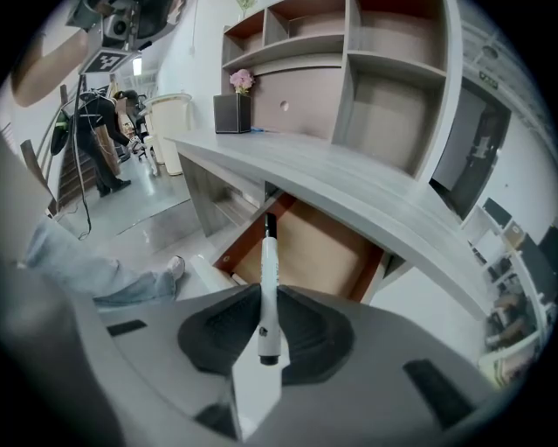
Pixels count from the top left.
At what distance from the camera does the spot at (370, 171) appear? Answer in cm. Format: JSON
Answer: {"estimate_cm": 17.0}
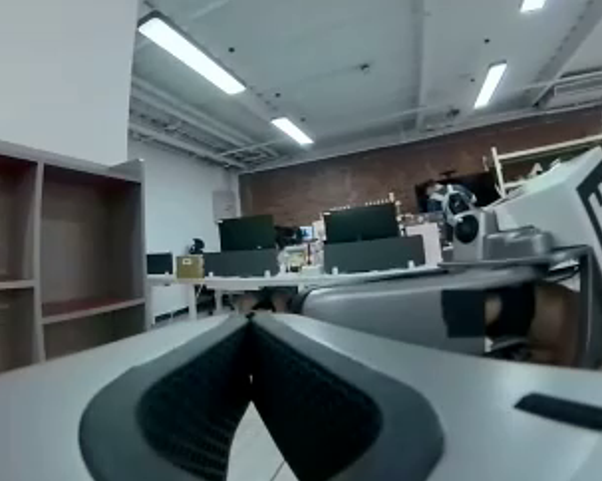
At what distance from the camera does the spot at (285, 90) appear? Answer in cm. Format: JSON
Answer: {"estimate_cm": 333.9}
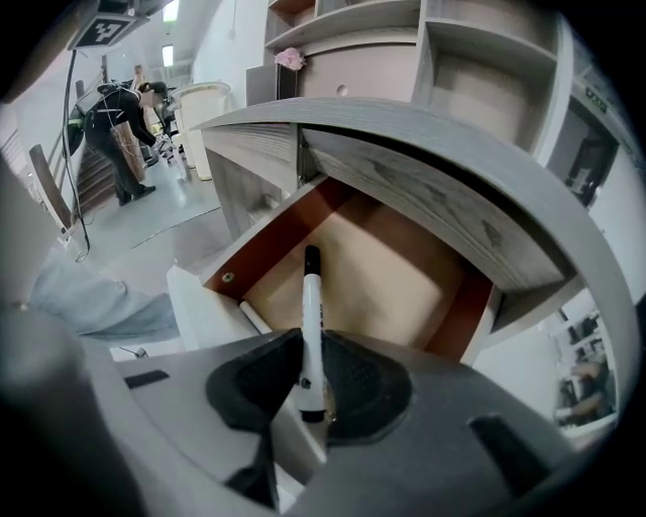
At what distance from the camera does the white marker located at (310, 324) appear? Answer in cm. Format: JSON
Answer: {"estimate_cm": 10.9}
